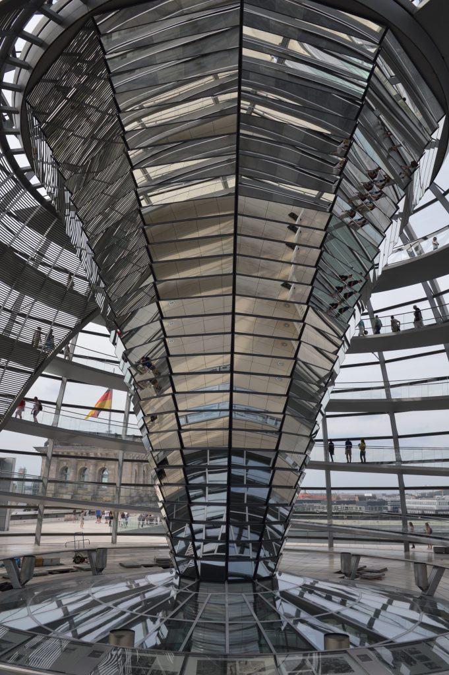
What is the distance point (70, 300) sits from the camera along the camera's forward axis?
2439cm

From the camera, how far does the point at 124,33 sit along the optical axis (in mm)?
11688

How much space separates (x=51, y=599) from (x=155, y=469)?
4399 mm

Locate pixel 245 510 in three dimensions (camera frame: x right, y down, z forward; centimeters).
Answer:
(56, 456, 1456)

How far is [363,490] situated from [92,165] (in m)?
25.3

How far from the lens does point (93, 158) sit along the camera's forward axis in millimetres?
14141

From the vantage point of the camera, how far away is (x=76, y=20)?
470 inches

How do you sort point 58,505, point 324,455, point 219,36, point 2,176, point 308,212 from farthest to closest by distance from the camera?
point 324,455
point 58,505
point 2,176
point 308,212
point 219,36

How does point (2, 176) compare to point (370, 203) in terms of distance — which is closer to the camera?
point (370, 203)

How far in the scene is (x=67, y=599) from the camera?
13227 millimetres

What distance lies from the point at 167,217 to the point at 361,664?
10490 millimetres

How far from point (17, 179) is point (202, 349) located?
9.28m

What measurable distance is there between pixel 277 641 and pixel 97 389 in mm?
25868

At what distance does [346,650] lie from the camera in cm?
632

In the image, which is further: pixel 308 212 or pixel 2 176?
pixel 2 176

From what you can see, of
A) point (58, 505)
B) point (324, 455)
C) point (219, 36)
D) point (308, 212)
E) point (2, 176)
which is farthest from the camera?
point (324, 455)

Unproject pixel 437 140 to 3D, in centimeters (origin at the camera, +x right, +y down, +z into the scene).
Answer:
(629, -583, 1631)

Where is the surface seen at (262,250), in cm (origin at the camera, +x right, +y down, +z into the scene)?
(97, -219, 1396)

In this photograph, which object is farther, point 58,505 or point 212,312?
point 58,505

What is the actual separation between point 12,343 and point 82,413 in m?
11.7

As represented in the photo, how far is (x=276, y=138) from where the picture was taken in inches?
504

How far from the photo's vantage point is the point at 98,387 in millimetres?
34406

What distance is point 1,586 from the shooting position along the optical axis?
15.0 m
